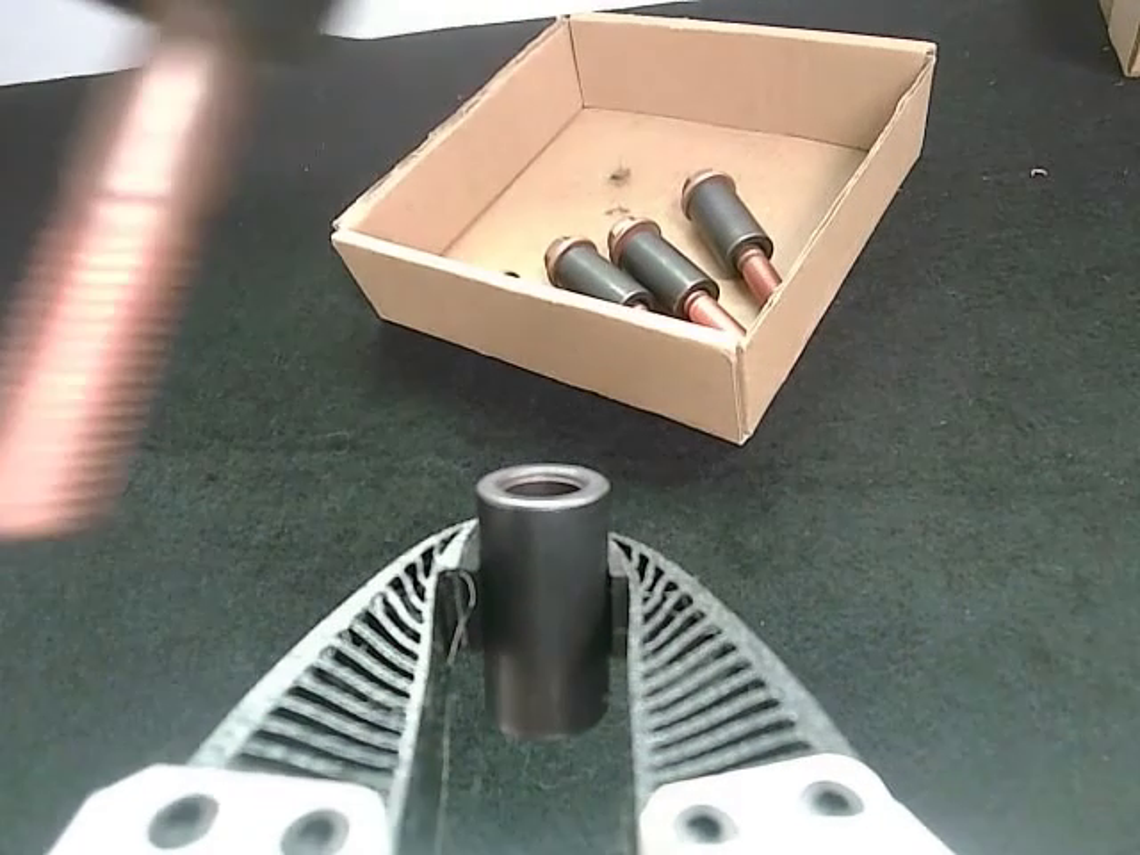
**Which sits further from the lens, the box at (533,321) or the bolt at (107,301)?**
It's the bolt.

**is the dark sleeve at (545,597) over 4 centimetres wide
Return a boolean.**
False

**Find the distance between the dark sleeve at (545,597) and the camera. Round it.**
0.11 metres, roughly.

